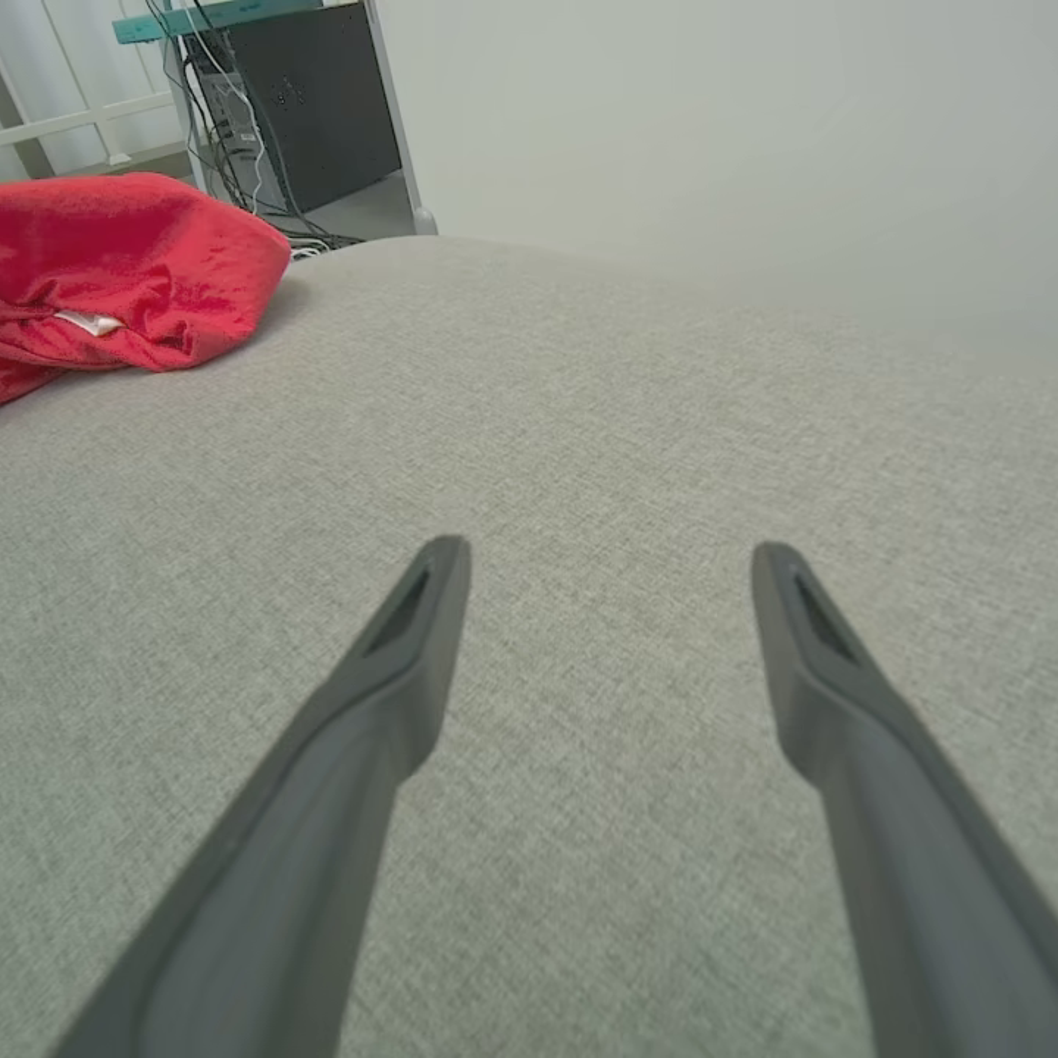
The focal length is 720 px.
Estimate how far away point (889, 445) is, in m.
0.257
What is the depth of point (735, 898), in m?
0.141
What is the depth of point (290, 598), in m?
0.220
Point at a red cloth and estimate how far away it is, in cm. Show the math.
Pixel: (124, 247)
Edges: (30, 182), (77, 369)
Size in the image = √((77 - 30)² + (369 - 182)²) = 193 px
Real size ≈ 9.3 cm
Depth = focal length · real size / size in the image = 720 · 9.3 / 193 = 34.7 cm
